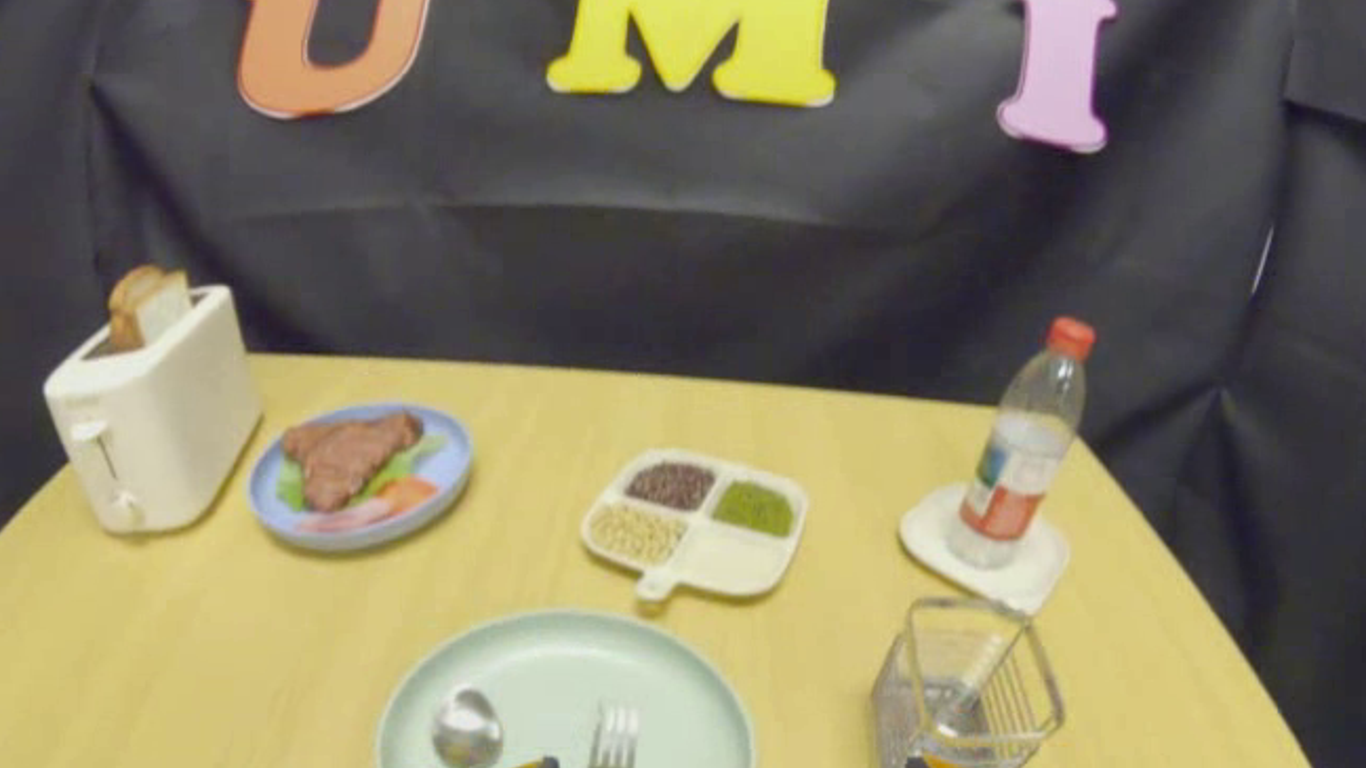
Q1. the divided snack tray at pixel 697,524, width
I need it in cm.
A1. 16.3 centimeters.

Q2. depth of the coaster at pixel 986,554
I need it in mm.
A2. 520 millimeters.

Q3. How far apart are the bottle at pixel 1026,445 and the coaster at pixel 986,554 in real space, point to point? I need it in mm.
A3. 115 millimeters.

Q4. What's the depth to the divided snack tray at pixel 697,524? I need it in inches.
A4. 20.5 inches.

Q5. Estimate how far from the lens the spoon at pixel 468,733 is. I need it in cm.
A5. 32.1 centimeters.

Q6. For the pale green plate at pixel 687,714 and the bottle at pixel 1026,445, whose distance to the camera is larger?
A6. The bottle.

